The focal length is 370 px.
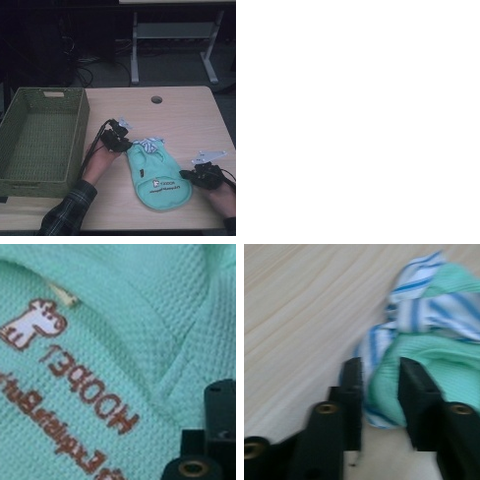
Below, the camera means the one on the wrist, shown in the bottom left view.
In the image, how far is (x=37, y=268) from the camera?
0.139 m

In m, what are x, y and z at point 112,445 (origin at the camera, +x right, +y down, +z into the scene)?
(-0.001, 0.022, 0.097)

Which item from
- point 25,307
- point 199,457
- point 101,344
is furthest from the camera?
point 25,307

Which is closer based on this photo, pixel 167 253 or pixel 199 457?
pixel 199 457

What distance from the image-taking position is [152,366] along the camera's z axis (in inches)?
3.97

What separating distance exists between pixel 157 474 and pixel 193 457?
2.5 cm

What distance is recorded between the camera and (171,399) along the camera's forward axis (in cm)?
9.6

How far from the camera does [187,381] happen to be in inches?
3.83

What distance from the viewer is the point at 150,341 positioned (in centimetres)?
10.5

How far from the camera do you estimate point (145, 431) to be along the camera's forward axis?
0.316 ft

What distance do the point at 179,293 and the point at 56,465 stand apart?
0.063m

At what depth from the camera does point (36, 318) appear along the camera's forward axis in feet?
0.440

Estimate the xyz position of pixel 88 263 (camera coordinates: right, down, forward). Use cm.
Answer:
(-1.0, -3.5, 13.8)

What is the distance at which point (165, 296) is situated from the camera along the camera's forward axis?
0.117 meters

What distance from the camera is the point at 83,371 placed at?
11.4cm

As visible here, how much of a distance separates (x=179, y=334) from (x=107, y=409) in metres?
0.031

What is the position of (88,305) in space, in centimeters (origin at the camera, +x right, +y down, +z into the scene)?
(-0.9, -1.9, 13.1)

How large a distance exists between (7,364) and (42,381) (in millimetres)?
21

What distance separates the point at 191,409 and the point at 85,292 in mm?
56

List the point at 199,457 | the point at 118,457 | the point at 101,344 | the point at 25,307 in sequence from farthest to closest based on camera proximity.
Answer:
the point at 25,307, the point at 101,344, the point at 118,457, the point at 199,457

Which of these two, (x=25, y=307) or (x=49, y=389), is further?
(x=25, y=307)

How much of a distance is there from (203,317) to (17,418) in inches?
2.38

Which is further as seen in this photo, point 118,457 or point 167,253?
point 167,253
